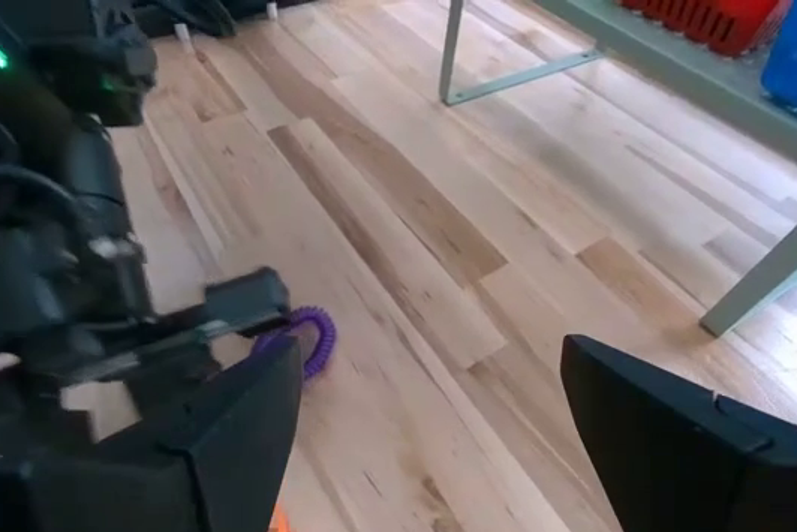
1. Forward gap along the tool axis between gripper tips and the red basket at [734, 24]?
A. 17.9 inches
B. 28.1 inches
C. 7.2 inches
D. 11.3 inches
C
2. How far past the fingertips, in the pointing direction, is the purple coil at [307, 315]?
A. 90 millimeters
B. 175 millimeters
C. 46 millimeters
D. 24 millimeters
B
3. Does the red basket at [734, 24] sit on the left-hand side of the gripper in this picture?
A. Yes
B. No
B
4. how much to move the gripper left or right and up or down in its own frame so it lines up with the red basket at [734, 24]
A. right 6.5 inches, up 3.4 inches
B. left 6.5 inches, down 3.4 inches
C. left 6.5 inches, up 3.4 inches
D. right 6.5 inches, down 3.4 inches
A
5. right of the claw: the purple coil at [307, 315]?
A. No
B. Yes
A
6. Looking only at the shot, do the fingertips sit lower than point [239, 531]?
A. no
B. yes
A
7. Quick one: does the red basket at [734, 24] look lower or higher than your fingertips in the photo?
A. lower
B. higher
B
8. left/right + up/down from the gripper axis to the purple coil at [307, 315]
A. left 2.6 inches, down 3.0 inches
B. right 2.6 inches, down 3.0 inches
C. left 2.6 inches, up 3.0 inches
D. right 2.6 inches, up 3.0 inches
A
